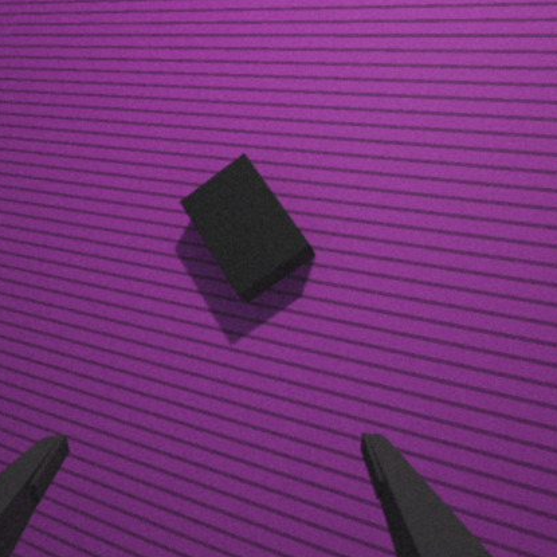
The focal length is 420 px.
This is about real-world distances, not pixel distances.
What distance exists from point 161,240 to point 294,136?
14.2 centimetres

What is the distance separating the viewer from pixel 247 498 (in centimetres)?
29.7

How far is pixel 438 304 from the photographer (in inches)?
11.86

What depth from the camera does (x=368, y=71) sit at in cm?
35.8

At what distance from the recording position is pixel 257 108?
37.5 cm

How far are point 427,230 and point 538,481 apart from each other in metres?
0.18

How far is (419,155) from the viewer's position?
0.33 meters

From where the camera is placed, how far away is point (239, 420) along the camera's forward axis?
1.025ft

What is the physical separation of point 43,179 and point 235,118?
0.658 feet

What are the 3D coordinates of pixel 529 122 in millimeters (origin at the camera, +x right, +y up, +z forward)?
(178, 109, 318)

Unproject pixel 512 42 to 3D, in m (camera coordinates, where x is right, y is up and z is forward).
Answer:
(0.172, 0.173, 0.336)

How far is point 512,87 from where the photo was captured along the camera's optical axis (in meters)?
0.33

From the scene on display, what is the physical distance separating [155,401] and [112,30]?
1.211 feet

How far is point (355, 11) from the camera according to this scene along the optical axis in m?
0.38
